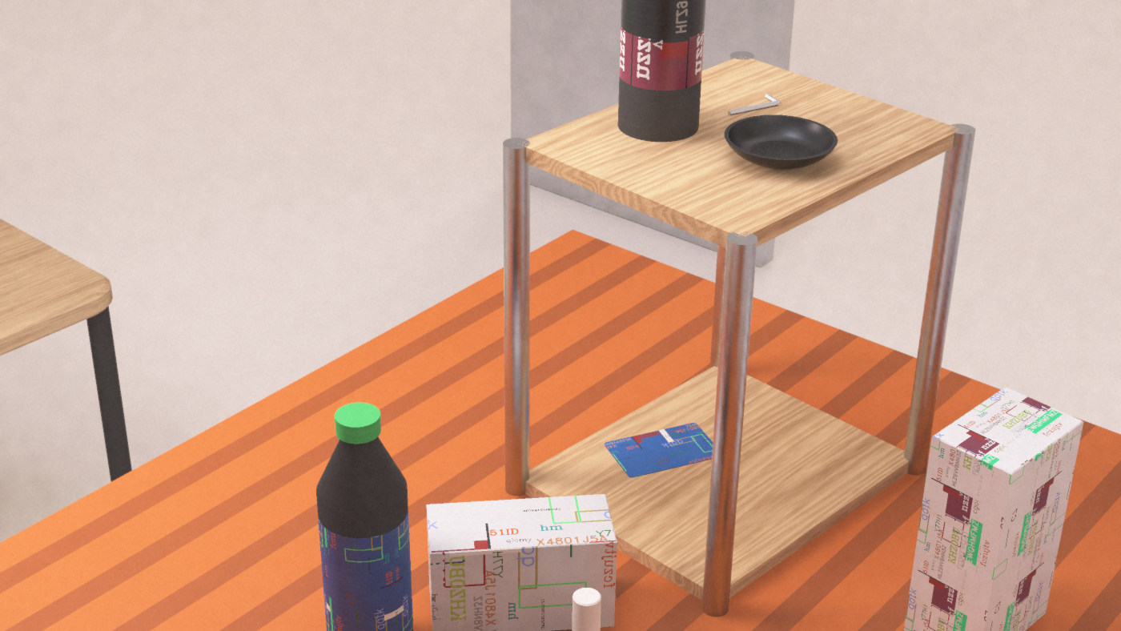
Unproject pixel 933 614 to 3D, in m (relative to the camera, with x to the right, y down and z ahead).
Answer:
(0.264, 0.212, 1.178)

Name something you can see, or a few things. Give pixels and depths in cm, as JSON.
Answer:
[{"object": "card", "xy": [661, 449], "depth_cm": 138.1}]

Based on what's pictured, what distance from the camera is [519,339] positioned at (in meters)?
1.27

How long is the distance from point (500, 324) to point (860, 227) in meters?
1.74

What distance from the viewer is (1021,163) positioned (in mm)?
3460

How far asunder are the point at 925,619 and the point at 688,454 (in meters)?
0.27

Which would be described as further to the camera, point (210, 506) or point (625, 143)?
point (210, 506)

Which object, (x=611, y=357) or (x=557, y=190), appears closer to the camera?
(x=611, y=357)

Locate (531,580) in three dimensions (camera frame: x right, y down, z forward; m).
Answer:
(-0.021, 0.187, 1.175)

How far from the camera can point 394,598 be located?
1141 millimetres

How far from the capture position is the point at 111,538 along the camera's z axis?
1.29 meters

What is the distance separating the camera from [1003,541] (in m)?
1.11

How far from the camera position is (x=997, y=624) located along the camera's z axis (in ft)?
3.81

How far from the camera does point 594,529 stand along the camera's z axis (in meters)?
1.18

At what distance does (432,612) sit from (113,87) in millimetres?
2845

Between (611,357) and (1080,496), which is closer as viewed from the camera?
(1080,496)

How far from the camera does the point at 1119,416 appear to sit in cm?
262.2

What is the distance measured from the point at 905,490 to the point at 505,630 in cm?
36.9
